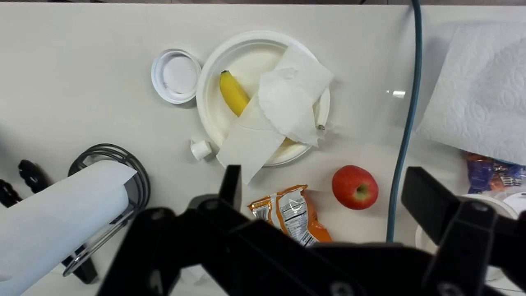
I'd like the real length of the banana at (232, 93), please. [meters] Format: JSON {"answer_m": 0.068}
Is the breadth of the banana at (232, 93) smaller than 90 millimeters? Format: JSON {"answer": true}
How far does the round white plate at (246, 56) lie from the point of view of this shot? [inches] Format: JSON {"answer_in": 19.9}
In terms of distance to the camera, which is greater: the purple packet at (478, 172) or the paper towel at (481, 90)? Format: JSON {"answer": "purple packet"}
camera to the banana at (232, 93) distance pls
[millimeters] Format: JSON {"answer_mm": 497}
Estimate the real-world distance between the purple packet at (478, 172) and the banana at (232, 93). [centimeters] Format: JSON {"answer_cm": 41.4}
